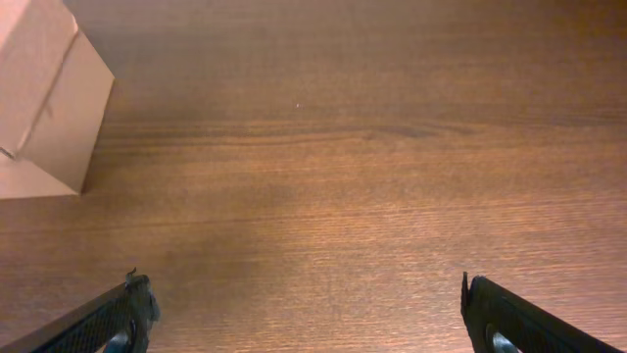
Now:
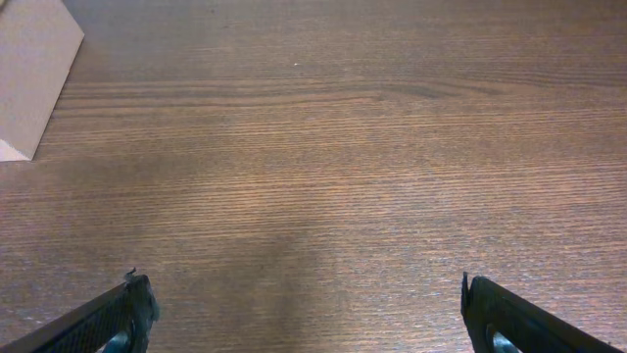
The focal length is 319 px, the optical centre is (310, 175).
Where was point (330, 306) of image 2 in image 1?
[325, 317]
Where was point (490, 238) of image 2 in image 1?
[454, 262]
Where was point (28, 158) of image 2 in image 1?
[76, 192]
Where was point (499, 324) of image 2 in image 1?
on the gripper
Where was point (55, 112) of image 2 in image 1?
[95, 150]
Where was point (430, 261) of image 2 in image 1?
[406, 280]
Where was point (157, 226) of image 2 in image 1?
[186, 251]
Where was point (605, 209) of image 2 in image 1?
[551, 237]
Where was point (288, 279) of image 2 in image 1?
[292, 296]
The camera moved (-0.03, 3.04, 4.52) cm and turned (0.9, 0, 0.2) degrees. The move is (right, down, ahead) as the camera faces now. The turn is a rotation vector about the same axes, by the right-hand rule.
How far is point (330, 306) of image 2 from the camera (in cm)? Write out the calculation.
In image 1: (325, 317)
Lens distortion: small
Corrected for the turn = (325, 317) rotated by (-0.9, 0, -0.2) degrees = (326, 323)
Shift in y = 323 − 306 = 17 px
Pixels from centre = 323 − 175 = 148 px
Depth = (focal length × move down − pixels from centre × move ahead) ÷ shift = (319 × 3.04 − 148 × 4.52) ÷ 17 = (969.76 − 668.96) ÷ 17 = 300.8 ÷ 17 = 17.7 cm
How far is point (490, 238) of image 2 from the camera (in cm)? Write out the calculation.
In image 1: (454, 262)
Lens distortion: small
Corrected for the turn = (454, 262) rotated by (-0.9, 0, -0.2) degrees = (455, 267)
Shift in x = 455 − 490 = -35 px
Pixels from centre = 455 − 310 = 145 px
Depth = (focal length × move right − pixels from centre × move ahead) ÷ shift = (319 × (-0.03) − 145 × 4.52) ÷ (-35) = (-9.57 − 655.4) ÷ (-35) = -664.97 ÷ (-35) = 19.0 cm
